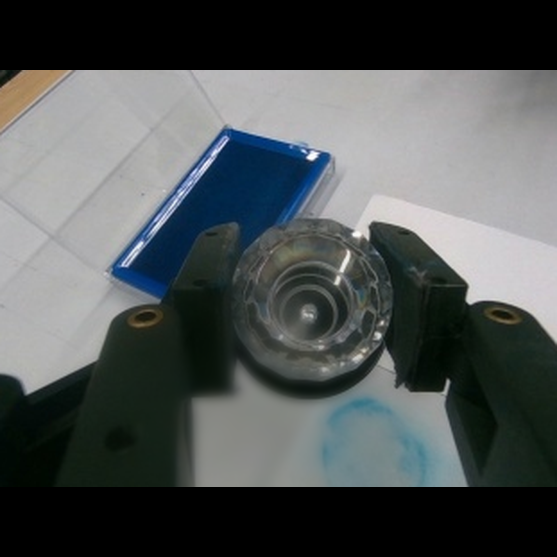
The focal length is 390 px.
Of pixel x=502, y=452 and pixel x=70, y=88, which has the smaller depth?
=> pixel x=502, y=452
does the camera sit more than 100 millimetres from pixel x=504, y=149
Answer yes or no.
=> yes
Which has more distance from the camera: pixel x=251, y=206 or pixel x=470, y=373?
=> pixel x=251, y=206
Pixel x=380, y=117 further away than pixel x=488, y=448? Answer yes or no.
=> yes
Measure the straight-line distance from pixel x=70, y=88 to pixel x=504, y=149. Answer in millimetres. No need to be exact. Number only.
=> 263
